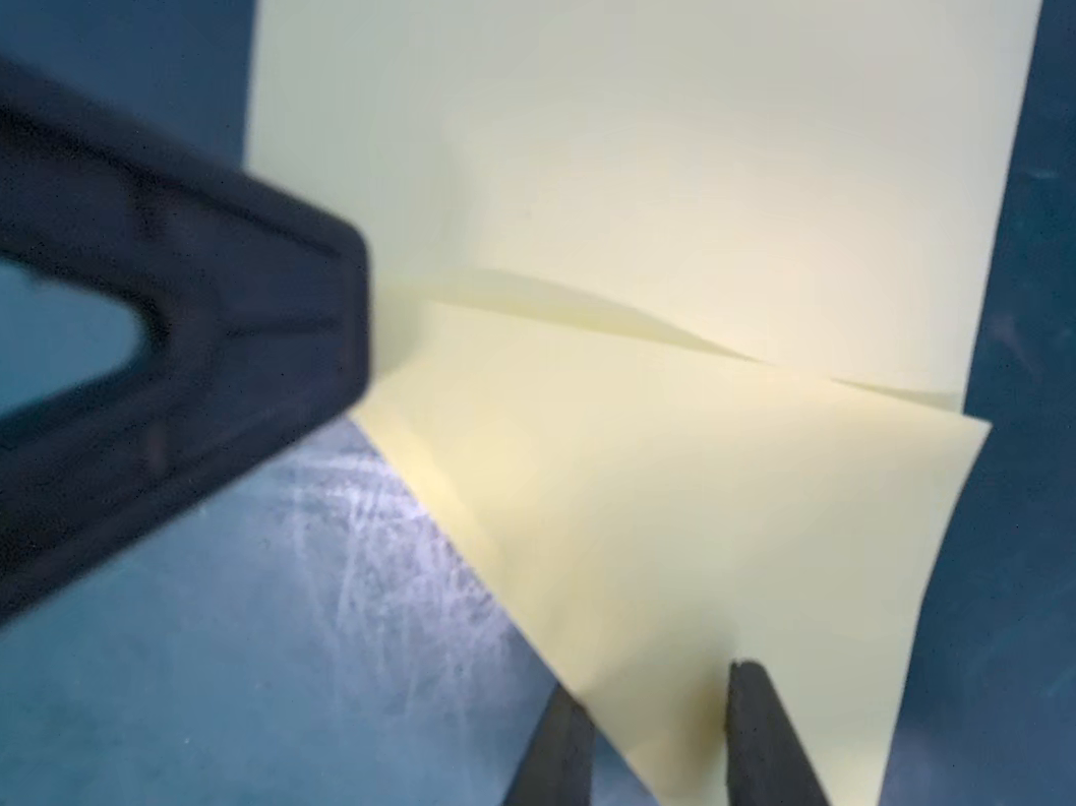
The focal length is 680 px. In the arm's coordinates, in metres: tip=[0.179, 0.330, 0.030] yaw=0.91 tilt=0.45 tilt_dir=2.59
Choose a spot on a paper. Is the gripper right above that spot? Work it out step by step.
Paper: pixel (647, 1)
Spot straight below the gripper: (639, 655)
Offset right in the image: about 0.003 m
Offset up in the image: about 0.092 m
Image right, in the arm's axes = (cos(yaw), sin(yaw)) = (cos(0.91), sin(0.91)) = (0.614, 0.790)
Image up, in the arm's axes = (-sin(yaw), cos(yaw)) = (-0.790, 0.614)
Move = offset right * image right + offset up * image up = 0.003 * (0.614, 0.790) + 0.092 * (-0.790, 0.614) = (-0.071, 0.059) m
Target = tip + move = (0.179, 0.330) + (-0.071, 0.059) = (0.108, 0.389) m
Distance to move = sqrt((-0.071)^2 + 0.059^2) = 0.092 m
Lined up (within 0.02 m)? 0.092 >= 0.02, so no
